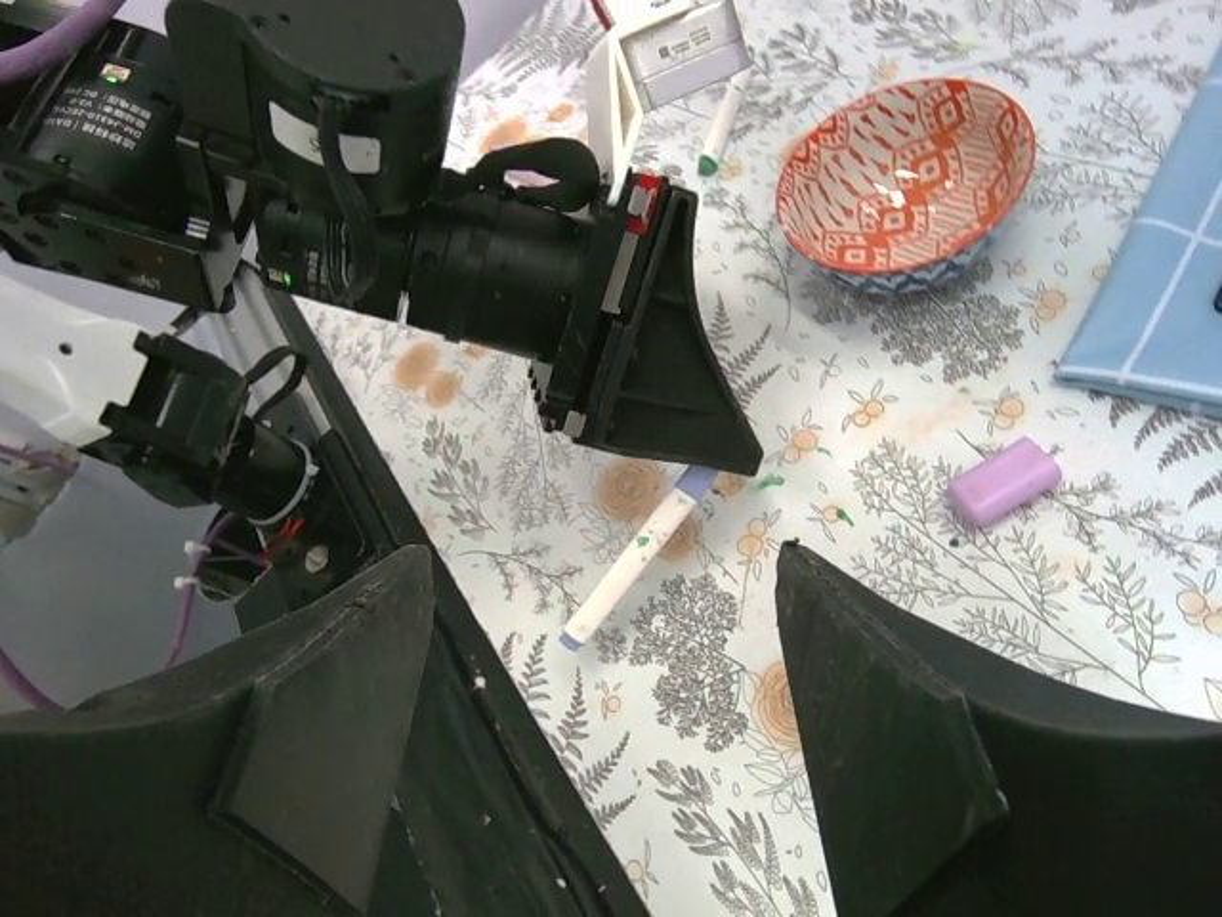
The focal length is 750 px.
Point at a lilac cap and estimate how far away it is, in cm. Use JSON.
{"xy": [1020, 472], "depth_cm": 30.8}
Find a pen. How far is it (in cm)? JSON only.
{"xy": [694, 482], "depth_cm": 33.5}
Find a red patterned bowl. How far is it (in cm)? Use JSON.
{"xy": [898, 191], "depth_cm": 40.2}
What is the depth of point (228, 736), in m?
0.07
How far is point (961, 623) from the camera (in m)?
0.31
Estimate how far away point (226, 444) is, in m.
0.46
